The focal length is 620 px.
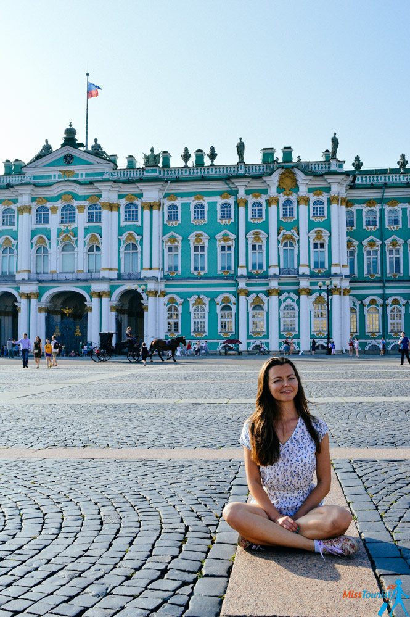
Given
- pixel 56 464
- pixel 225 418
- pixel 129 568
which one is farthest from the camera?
pixel 225 418

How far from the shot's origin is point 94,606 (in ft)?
11.1

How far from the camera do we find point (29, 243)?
50.7 metres

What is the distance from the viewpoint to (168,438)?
854cm

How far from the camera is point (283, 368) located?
4395 millimetres

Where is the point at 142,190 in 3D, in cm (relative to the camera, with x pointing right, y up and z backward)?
(-503, 948, -4981)

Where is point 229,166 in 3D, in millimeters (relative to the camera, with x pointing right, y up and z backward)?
(1982, 11419, -49562)

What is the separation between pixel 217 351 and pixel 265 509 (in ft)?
144

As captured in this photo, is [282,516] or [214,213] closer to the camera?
[282,516]

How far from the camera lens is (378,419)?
10219mm

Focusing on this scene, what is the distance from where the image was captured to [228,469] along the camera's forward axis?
22.1 ft

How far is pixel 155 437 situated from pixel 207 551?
4.48 metres

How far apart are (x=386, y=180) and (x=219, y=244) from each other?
594 inches

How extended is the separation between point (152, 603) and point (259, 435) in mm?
1372

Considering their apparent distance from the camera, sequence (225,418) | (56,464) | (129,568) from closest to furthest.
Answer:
(129,568) → (56,464) → (225,418)

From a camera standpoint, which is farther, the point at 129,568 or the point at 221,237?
the point at 221,237

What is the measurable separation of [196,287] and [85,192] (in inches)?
475

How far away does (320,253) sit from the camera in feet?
158

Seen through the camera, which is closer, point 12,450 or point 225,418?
point 12,450

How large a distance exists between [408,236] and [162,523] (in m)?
49.4

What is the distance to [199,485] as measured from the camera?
6.05 m

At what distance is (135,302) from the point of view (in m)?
53.2

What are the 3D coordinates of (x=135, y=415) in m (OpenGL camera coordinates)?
(-1.24, -1.92, -11.05)
